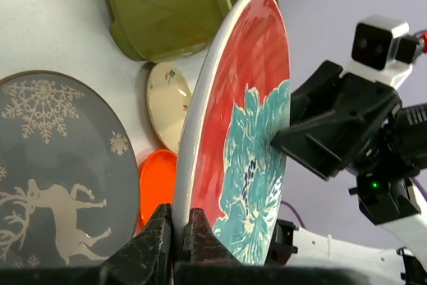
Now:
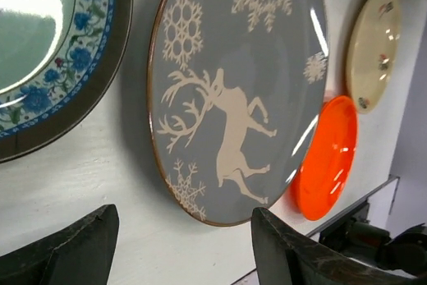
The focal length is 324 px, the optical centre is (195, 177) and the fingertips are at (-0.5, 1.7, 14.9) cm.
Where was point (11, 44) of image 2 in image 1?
out of view
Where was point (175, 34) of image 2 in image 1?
out of view
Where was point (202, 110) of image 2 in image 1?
[25, 215]
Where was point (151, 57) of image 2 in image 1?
out of view
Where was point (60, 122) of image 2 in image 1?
out of view
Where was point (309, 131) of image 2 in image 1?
[135, 188]
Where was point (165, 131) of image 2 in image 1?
out of view
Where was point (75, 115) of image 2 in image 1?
out of view
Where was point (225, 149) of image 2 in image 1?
[61, 234]
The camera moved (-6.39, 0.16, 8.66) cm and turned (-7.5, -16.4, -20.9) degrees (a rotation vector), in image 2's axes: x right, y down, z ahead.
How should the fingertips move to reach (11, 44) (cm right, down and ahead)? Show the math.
Match in image 1: out of view, so can't triangulate
Depth by eye: about 13.6 cm
Right of the camera = (x - centre x) * depth / focal length = (11 - 195) * 13.6 / 324 = -7.7 cm
Down from the camera = (y - centre y) * depth / focal length = (44 - 177) * 13.6 / 324 = -5.6 cm
From the fingertips = (right, down, depth) - fingertips = (-7.7, -5.6, 13.6) - (-0.5, 1.7, 14.9) = (-7.2, -7.3, -1.3) cm
If I closed now, would that point be between the fingertips? no
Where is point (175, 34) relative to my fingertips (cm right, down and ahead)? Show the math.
Match in image 1: out of view, so can't triangulate
Depth by eye: about 18.1 cm
Right of the camera = (x - centre x) * depth / focal length = (175 - 195) * 18.1 / 324 = -1.1 cm
Down from the camera = (y - centre y) * depth / focal length = (34 - 177) * 18.1 / 324 = -8.0 cm
From the fingertips = (right, down, depth) - fingertips = (-1.1, -8.0, 18.1) - (-0.5, 1.7, 14.9) = (-0.6, -9.7, 3.2) cm
If I closed now, would that point be between the fingertips? no
